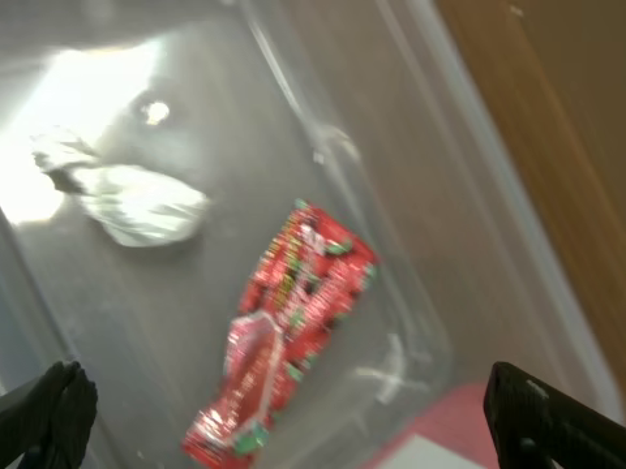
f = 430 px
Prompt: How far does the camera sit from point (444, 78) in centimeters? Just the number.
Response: 17.6

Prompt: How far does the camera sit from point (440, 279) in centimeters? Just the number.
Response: 23.4

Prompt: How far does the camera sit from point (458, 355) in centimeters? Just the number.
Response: 24.5

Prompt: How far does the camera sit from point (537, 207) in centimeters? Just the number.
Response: 34.3

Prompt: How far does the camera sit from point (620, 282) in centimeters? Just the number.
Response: 36.9

